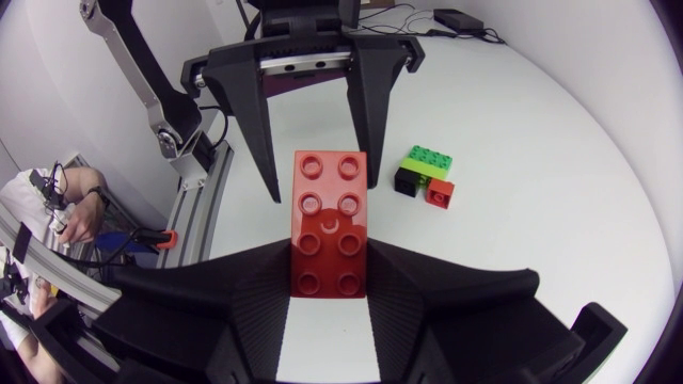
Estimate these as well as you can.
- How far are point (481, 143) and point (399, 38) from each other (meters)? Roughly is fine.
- 0.29 meters
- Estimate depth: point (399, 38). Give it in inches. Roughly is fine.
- 6 inches
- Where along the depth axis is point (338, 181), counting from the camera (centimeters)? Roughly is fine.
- 10 centimeters
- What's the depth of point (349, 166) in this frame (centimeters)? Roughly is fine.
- 10 centimeters
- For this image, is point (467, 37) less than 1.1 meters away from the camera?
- yes
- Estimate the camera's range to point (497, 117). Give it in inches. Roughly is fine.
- 15 inches
